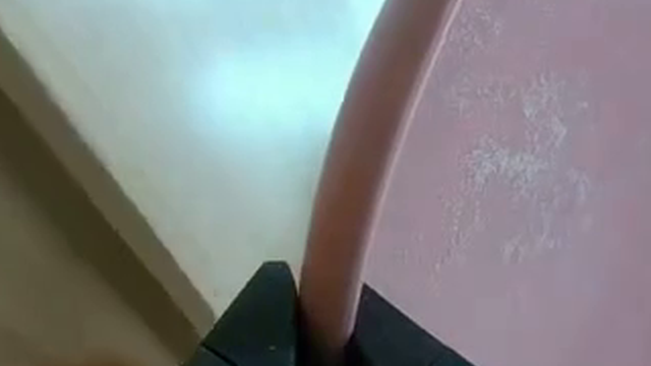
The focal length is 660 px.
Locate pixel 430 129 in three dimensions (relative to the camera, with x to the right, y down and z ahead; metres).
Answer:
(0.017, -0.009, 0.112)

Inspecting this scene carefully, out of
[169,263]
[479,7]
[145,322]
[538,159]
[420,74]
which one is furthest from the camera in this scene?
[145,322]

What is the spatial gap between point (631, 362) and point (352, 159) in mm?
152

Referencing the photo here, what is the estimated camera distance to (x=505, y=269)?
0.462 feet

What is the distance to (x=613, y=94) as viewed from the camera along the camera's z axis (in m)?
0.149

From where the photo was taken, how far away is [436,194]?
11.8 centimetres

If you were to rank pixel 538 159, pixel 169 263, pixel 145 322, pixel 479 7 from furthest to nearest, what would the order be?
pixel 145 322 > pixel 169 263 > pixel 538 159 > pixel 479 7

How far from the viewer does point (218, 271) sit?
203 mm

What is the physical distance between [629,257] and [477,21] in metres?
0.098

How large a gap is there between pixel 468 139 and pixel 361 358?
57 millimetres

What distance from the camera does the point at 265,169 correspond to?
0.223 m

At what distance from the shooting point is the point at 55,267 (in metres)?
0.205

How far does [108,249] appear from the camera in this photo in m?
0.229

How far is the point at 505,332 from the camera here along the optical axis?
0.485ft

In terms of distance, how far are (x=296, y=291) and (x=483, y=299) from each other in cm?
6.0

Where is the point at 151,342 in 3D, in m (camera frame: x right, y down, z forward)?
(-0.070, 0.064, 0.258)

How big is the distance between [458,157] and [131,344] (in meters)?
0.172

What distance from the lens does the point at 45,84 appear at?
0.442 feet

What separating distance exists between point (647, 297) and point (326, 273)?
0.147m

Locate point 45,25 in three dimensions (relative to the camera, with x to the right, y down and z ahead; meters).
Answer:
(-0.059, -0.033, 0.132)

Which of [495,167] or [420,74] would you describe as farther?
[495,167]

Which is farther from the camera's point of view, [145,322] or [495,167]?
[145,322]

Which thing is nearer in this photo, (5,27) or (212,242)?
(5,27)
